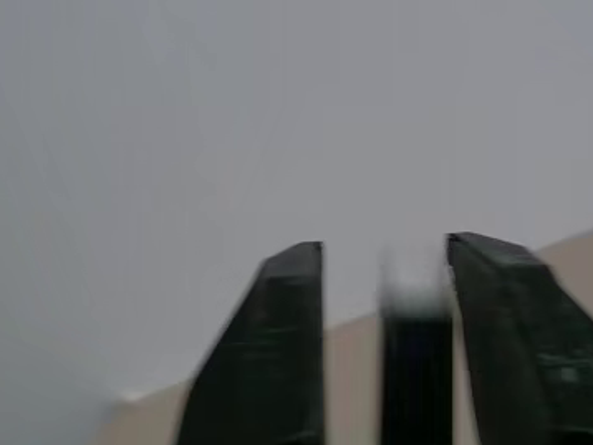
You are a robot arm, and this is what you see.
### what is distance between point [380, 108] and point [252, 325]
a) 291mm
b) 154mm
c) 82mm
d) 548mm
d

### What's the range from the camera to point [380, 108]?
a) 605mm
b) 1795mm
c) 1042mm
a

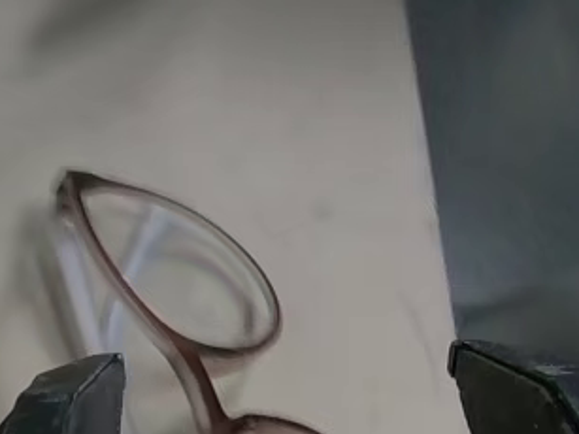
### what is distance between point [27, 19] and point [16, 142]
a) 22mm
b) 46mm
b

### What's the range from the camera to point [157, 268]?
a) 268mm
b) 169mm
b

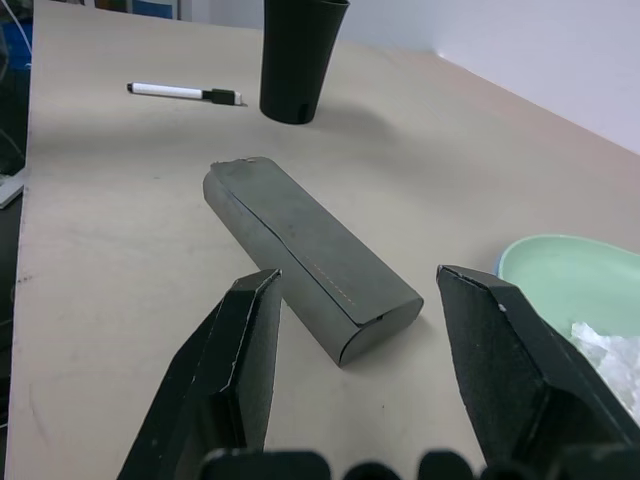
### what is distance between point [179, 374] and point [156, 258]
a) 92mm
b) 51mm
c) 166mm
c

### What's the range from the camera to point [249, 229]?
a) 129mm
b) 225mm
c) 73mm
b

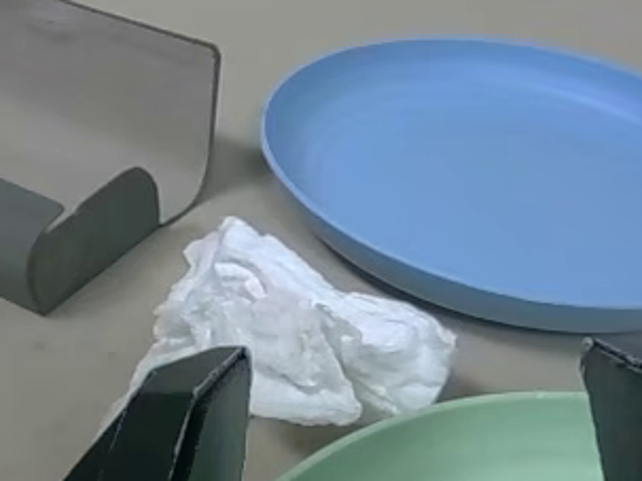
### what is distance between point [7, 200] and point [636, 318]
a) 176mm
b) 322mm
a

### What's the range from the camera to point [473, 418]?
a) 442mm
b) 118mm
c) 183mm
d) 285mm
c

